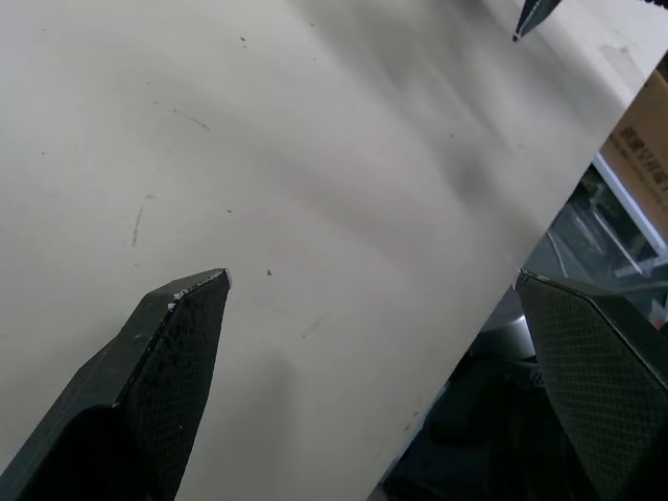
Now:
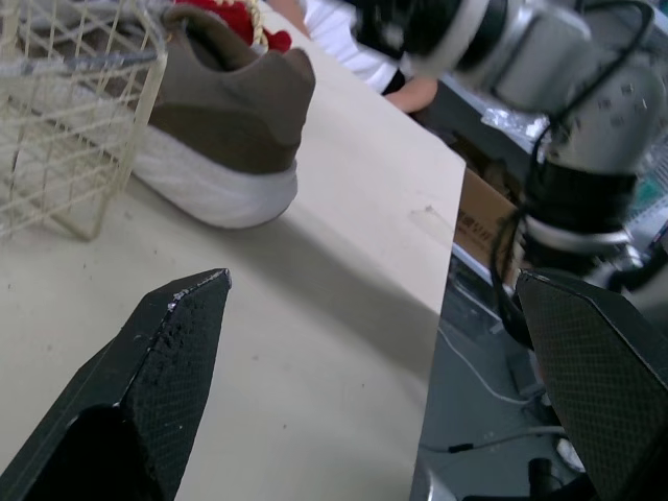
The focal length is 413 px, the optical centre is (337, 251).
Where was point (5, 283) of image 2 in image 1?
out of view
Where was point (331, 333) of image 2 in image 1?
[509, 87]
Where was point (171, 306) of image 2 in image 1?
on the gripper
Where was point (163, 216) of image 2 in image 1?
out of view
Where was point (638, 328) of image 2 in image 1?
on the gripper
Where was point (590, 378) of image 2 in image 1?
on the gripper
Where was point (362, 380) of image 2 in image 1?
[529, 131]
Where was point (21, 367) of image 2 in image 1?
out of view
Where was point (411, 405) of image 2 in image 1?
[567, 173]
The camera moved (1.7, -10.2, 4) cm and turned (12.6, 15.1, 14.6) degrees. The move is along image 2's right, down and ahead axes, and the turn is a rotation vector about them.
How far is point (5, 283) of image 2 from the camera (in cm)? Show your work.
Same point in image 1: out of view, so can't triangulate
Depth ≈ 15.4 cm
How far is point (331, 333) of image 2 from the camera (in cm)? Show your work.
Same point in image 1: (509, 87)
Lens distortion: small
Corrected for the turn = (509, 87) rotated by (-12.6, -15.1, -14.6) degrees = (356, 171)
Shift in y = 171 - 333 = -162 px
Pixels from centre = 171 - 251 = -80 px
Depth = (focal length · move down - pixels from centre · move ahead) / shift = (413 · (-10.2) - (-80) · 4) / (-162) = (-4212.6 - (-320)) / (-162) = -3892.6 / (-162) = 24.0 cm
